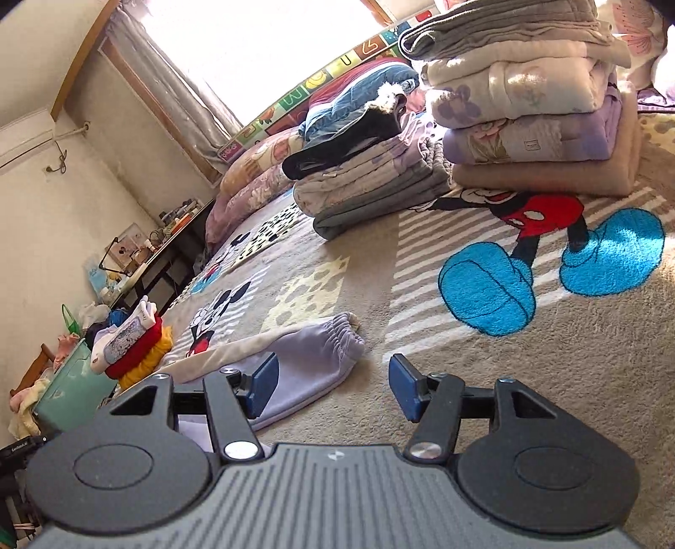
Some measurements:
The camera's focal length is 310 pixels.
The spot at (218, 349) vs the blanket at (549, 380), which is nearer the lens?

blanket at (549, 380)

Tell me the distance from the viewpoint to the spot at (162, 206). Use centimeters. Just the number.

218.5

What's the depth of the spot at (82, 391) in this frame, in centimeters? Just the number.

109.1

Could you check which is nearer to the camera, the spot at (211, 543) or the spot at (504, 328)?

spot at (211, 543)

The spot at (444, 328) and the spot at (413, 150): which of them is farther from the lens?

spot at (413, 150)

